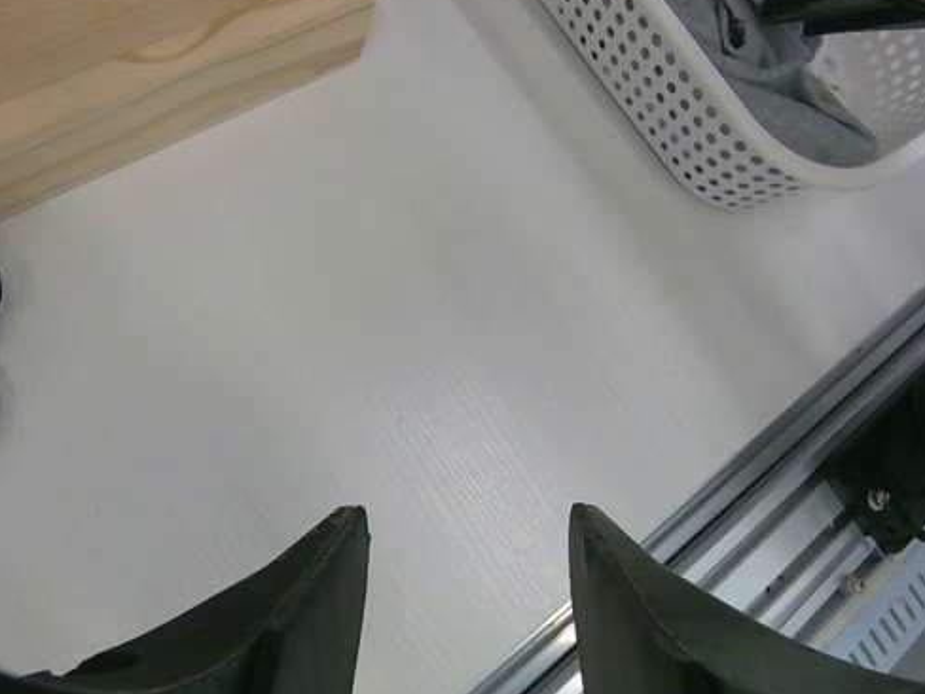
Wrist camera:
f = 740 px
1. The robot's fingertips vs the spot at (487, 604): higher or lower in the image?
higher
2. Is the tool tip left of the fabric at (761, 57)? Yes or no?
yes
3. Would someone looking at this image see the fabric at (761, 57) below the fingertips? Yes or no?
no
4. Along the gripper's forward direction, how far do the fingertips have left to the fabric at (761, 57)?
~34.0 cm
